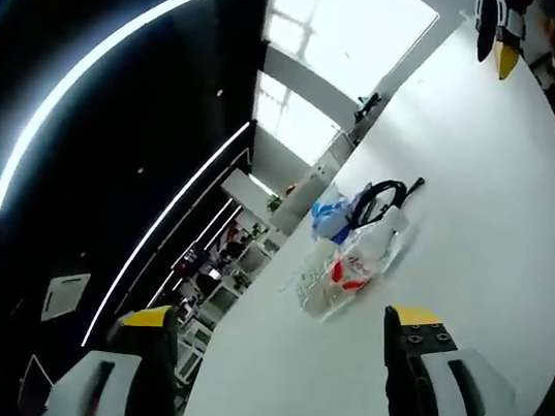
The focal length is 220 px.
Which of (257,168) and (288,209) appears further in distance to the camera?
(257,168)

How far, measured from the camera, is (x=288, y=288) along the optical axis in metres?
0.524

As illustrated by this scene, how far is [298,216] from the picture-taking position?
1.422 m

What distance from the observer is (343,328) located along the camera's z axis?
22.3 cm

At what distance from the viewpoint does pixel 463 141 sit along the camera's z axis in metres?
0.232

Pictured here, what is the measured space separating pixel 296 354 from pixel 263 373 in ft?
0.271

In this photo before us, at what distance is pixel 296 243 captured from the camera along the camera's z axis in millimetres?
896

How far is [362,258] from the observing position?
0.813 ft

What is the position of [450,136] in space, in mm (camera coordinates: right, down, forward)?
(306, -128, 283)

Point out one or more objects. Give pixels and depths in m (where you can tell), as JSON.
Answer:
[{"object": "crumpled blue-and-white bag", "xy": [331, 217], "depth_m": 0.455}, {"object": "coiled black cable", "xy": [377, 199]}, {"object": "red label", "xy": [351, 272], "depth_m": 0.250}]

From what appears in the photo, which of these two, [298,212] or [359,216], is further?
[298,212]

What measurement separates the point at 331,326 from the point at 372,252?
0.111 m

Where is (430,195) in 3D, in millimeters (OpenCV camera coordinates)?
(213, -17, 251)

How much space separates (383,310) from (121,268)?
5.712m

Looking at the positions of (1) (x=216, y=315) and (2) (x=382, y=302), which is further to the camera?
(1) (x=216, y=315)

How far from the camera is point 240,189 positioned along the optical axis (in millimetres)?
5845

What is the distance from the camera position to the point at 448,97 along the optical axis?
1.267ft

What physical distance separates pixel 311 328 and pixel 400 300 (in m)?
0.156
